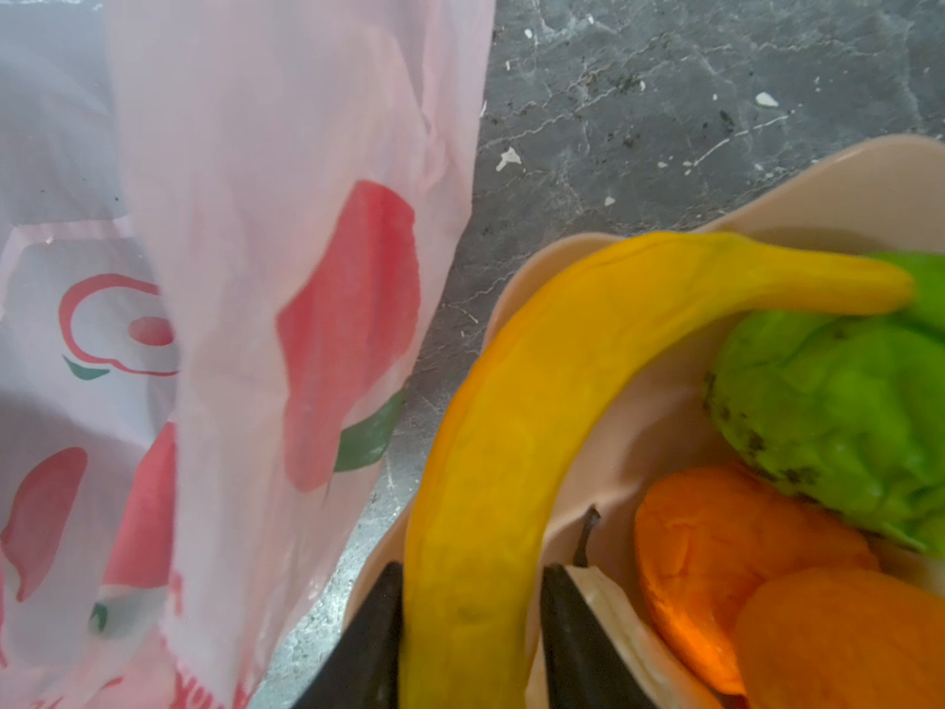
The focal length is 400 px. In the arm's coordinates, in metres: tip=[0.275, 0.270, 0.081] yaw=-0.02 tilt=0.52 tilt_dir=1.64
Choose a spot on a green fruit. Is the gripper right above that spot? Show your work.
Green fruit: at (899, 417)
Spot straight below the gripper: (470, 582)
Error right in the image: about 0.091 m
Error up in the image: about 0.038 m
Image right, in the arm's axes = (cos(yaw), sin(yaw)) = (cos(-0.02), sin(-0.02)) = (1.000, -0.020)
Image up, in the arm's axes = (-sin(yaw), cos(yaw)) = (0.020, 1.000)
Move = error right * image right + error up * image up = 0.091 * (1.000, -0.020) + 0.038 * (0.020, 1.000) = (0.092, 0.036) m
New position = tip + move = (0.275, 0.270) + (0.092, 0.036) = (0.367, 0.306) m
Length of the move = sqrt(0.092^2 + 0.036^2) = 0.099 m
Lined up (within 0.02 m)? 0.099 >= 0.02, so no
